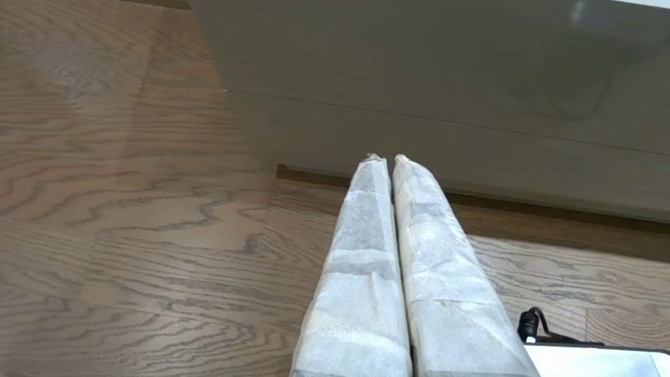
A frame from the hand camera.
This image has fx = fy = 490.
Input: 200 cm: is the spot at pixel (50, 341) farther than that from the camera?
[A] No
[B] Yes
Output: [A] No
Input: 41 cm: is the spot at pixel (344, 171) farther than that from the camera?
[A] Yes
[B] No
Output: [A] Yes
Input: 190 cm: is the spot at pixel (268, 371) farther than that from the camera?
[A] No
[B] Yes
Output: [A] No
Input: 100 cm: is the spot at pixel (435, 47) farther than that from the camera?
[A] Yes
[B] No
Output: [B] No
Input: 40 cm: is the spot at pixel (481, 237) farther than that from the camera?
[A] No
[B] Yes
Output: [B] Yes
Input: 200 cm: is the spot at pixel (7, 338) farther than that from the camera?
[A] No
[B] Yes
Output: [A] No
